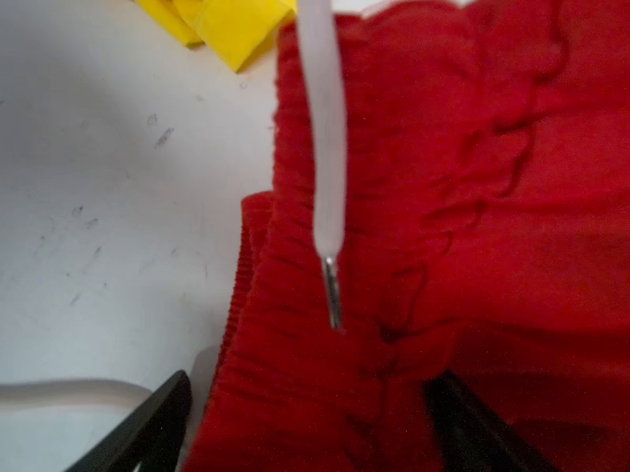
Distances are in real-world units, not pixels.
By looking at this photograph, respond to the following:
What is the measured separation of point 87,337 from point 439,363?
0.125m

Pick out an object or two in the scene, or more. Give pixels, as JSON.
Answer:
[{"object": "white drawstring", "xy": [326, 142]}]

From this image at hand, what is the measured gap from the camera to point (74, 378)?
0.317 ft

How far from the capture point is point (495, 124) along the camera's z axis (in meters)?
0.072

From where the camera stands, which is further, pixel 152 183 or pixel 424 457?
pixel 152 183

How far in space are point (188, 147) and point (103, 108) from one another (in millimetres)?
42

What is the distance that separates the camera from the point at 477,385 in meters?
0.087

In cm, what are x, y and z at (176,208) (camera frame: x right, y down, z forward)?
(-5.9, -1.1, 11.3)

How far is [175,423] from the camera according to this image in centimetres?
8.4

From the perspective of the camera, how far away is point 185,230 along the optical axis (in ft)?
0.366

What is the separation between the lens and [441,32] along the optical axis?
0.218ft

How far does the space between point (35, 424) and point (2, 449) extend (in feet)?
0.036

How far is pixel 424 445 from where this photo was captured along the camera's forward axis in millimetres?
85

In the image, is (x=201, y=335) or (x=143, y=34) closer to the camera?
(x=201, y=335)

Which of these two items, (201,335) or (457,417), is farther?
(201,335)

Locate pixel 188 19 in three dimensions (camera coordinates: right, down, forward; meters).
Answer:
(-0.056, -0.090, 0.116)

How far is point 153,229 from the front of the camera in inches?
4.35

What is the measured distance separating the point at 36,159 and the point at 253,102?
95 millimetres
